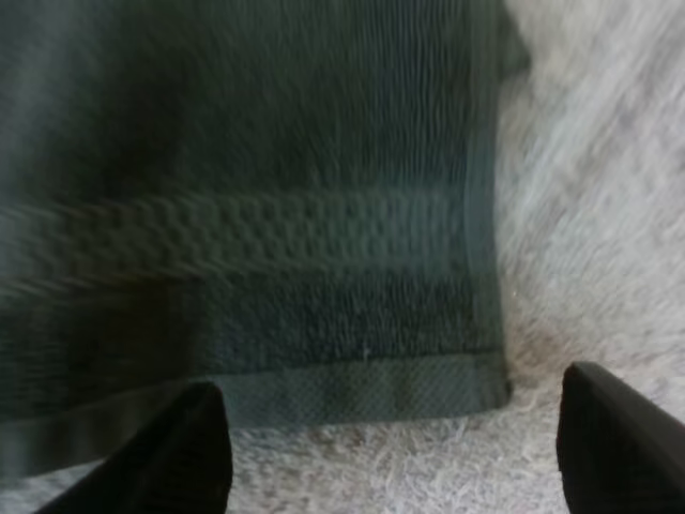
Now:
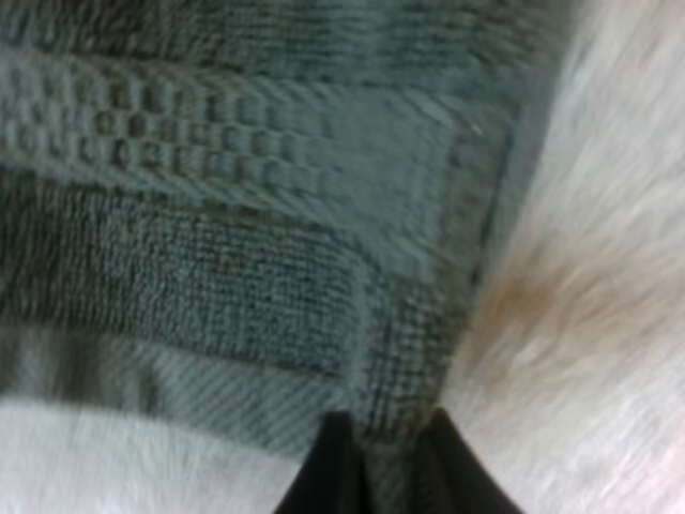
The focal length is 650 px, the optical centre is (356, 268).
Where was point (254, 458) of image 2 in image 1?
out of view
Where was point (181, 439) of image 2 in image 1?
out of view
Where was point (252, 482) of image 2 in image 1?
out of view
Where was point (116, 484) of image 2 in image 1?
out of view
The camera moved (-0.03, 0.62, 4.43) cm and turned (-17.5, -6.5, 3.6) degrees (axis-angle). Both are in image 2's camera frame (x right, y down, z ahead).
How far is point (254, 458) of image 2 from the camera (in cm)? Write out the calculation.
Match in image 1: out of view, so can't triangulate
Depth ≈ 12.5 cm
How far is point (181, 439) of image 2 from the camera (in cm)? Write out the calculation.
Match in image 1: out of view, so can't triangulate
Depth ≈ 12.5 cm
